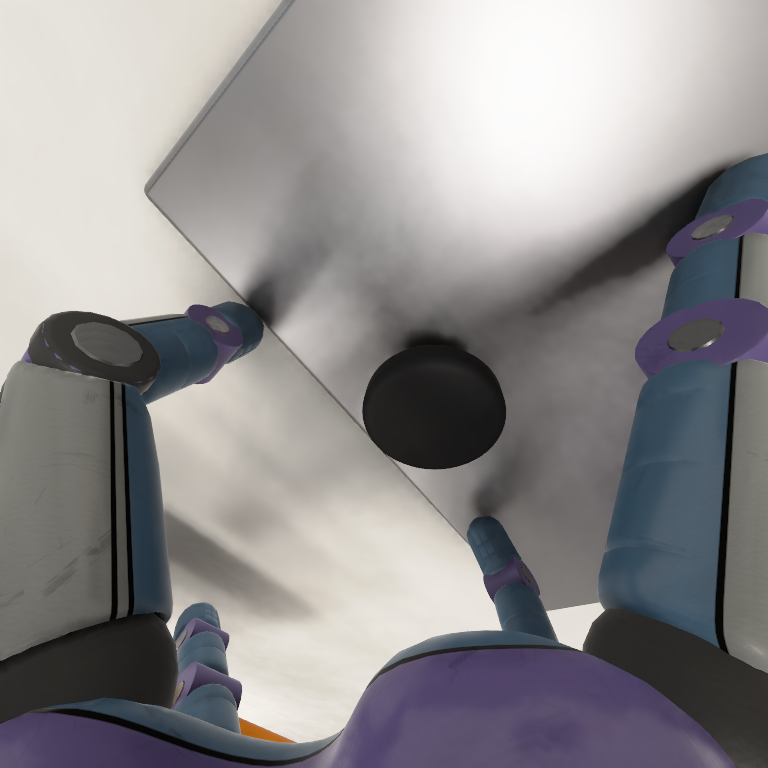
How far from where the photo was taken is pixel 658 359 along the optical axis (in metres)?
0.070

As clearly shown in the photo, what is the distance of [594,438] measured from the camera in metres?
0.162

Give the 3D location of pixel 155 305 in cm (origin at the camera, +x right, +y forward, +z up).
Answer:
(-11.0, 16.0, 3.8)

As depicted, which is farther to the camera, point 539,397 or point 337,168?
point 539,397

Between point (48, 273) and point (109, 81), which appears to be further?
point (48, 273)

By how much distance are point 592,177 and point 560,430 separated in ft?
0.350

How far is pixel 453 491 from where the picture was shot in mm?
195

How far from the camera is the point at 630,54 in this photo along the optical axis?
0.091 meters

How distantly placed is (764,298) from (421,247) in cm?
9.1

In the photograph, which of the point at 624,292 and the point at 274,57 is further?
the point at 624,292

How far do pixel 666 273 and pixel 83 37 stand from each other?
0.213 m

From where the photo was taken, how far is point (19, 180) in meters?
0.135

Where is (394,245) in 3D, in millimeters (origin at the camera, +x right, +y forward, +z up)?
(4, 124, 52)

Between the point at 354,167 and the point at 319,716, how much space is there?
2.459 ft

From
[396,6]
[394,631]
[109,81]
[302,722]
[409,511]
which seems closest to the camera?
[396,6]

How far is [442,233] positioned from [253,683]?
2.105 feet

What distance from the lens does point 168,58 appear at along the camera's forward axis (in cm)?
10.9

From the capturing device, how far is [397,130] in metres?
0.106

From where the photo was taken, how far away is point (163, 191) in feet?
0.406

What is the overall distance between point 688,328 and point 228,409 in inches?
7.79

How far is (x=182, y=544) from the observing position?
0.283 meters

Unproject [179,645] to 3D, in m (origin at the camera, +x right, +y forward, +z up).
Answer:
(-0.098, 0.158, -0.125)

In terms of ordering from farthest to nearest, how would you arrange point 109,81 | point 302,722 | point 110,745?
point 302,722
point 109,81
point 110,745
